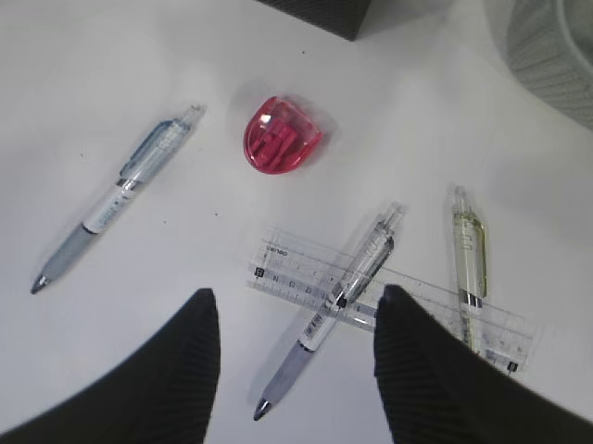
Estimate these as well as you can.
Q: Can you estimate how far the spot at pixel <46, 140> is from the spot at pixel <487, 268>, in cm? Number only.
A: 27.0
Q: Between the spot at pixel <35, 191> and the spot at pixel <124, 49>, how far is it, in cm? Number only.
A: 10.2
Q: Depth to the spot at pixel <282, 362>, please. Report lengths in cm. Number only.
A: 27.4
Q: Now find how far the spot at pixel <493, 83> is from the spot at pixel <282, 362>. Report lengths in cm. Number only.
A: 20.0
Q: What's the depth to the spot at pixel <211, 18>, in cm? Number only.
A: 26.2
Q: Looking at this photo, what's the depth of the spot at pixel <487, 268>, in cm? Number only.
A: 25.9
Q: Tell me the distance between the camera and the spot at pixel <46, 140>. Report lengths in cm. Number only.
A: 27.6
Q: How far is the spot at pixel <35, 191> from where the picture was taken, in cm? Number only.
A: 27.9
